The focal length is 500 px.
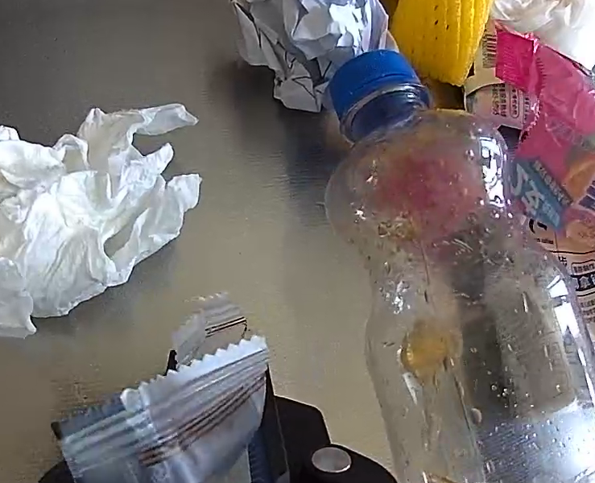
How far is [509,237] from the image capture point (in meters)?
0.127

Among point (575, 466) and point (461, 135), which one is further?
point (461, 135)

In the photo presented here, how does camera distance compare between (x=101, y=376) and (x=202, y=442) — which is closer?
(x=202, y=442)

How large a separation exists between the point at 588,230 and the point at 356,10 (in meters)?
0.109

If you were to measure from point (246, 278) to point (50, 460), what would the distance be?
0.078 meters

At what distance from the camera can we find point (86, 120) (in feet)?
0.451

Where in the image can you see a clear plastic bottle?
(475, 327)

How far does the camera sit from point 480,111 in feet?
0.663

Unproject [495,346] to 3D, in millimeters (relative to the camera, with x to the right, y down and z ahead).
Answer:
(51, 26, 118)

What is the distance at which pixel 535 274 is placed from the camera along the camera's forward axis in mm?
123

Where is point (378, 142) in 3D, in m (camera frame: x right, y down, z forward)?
(0.023, -0.028, 0.136)

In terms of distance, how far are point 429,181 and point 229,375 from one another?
0.075 meters

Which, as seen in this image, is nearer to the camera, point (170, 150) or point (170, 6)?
point (170, 150)

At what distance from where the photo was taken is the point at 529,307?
11.9cm

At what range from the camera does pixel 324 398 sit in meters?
0.141

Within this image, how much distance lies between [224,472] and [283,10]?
0.131 m

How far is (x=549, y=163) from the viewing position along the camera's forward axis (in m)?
0.149

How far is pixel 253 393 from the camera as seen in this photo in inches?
3.42
